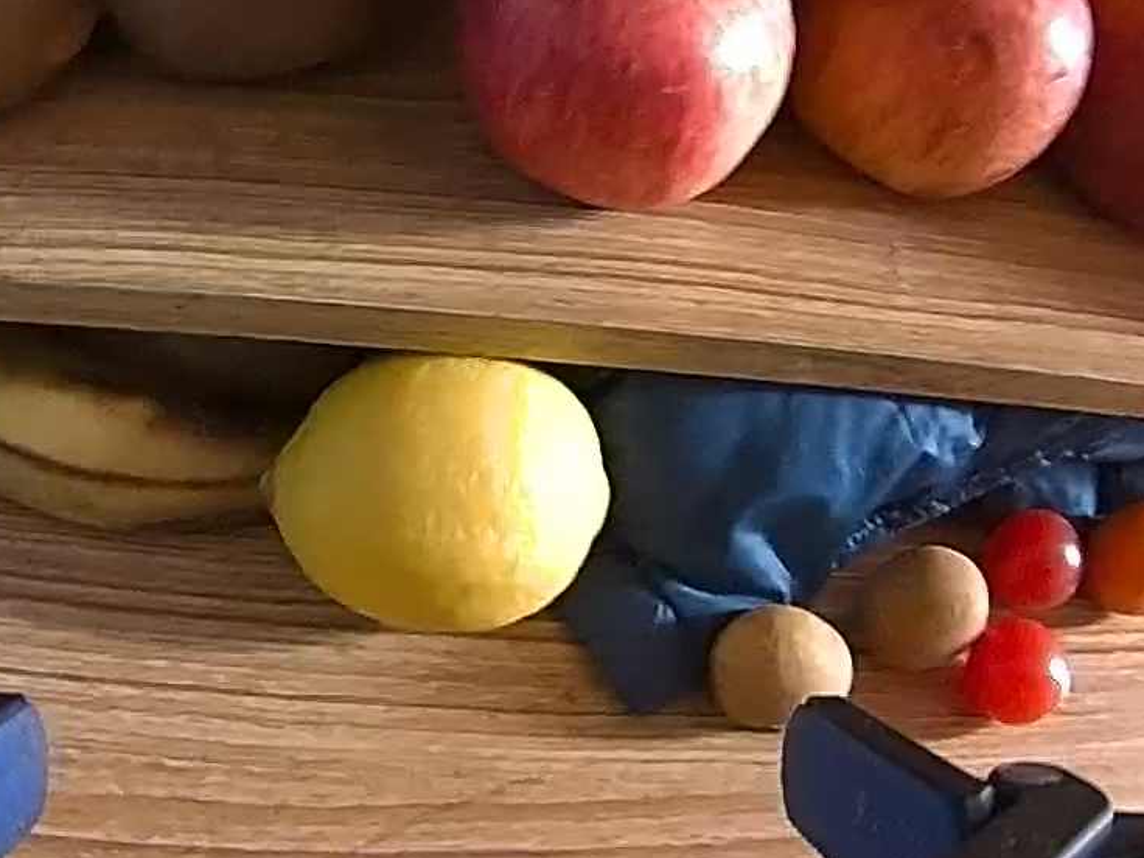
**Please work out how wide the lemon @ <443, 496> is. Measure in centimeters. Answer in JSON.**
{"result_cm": 6.5}

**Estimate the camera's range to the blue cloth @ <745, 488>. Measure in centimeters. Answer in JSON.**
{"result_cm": 22.5}

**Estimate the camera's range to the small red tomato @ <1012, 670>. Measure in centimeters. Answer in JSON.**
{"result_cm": 22.7}

